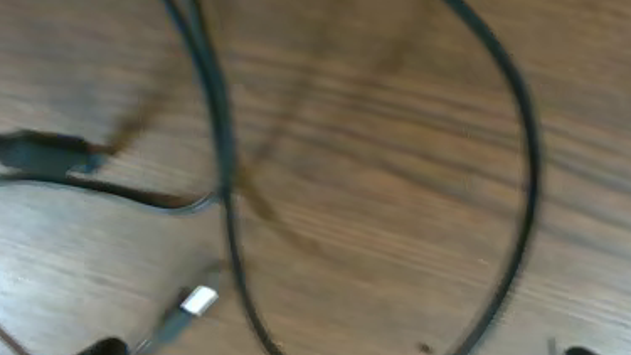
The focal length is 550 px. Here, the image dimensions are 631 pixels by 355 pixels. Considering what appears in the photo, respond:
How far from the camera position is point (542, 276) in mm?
183

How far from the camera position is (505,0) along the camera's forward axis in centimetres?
16.5

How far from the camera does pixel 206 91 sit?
7.52 inches

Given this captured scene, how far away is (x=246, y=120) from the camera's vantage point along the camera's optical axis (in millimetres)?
190

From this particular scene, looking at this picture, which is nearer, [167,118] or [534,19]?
[534,19]

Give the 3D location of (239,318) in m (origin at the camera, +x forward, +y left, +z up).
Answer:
(0.209, 0.028, -0.053)

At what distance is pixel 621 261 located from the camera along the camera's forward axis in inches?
6.94

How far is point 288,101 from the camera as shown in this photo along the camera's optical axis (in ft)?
0.611

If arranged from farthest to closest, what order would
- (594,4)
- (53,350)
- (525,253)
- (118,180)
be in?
(53,350)
(118,180)
(525,253)
(594,4)

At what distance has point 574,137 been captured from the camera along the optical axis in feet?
0.559

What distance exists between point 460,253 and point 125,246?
0.124m

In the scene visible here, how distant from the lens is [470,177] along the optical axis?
0.180m

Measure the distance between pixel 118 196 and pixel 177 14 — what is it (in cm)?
7.0

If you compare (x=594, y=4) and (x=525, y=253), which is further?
(x=525, y=253)

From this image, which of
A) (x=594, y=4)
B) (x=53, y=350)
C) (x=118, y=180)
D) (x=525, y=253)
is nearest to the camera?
(x=594, y=4)

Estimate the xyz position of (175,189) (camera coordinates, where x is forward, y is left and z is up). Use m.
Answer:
(0.202, 0.050, -0.004)

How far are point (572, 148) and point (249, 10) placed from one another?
0.115 meters

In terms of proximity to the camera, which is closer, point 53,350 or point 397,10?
point 397,10

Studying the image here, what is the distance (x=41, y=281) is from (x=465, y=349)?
0.165m

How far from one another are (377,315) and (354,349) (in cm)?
1.7

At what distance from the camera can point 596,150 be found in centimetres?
17.0

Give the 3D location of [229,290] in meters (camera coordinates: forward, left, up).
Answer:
(0.207, 0.031, -0.042)

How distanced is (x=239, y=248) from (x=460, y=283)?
0.262 feet
